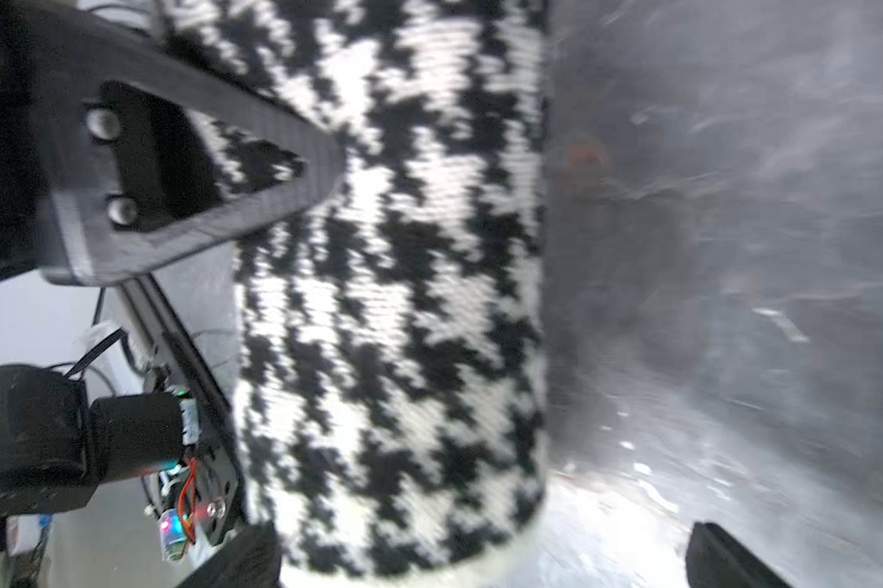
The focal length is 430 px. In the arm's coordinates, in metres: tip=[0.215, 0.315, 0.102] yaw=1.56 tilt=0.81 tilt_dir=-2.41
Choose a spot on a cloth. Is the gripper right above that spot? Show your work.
Cloth: at (383, 24)
Going straight down, the gripper lands at: (624, 458)
Gap right in the picture ≈ -0.016 m
Gap up in the picture ≈ 0.112 m
Picture right, in the arm's axes = (cos(yaw), sin(yaw)) = (cos(1.56), sin(1.56)) = (0.011, 1.000)
Picture up, in the arm's axes = (-sin(yaw), cos(yaw)) = (-1.000, 0.011)
Move = gap right × picture right + gap up × picture up = -0.016 × (0.011, 1.000) + 0.112 × (-1.000, 0.011) = (-0.112, -0.015) m
Target = tip + move = (0.215, 0.315) + (-0.112, -0.015) = (0.103, 0.300) m
Distance to move = √((-0.112)² + (-0.015)²) = 0.113 m
Lined up (within 0.02 m)? 0.113 ≥ 0.02, so no
